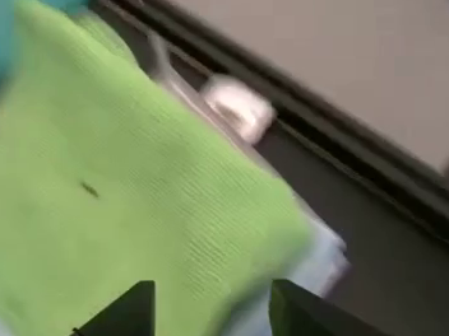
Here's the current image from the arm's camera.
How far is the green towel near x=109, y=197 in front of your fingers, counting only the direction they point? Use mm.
The green towel is 95 millimeters ahead.

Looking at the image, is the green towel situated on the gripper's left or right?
Easy: left.

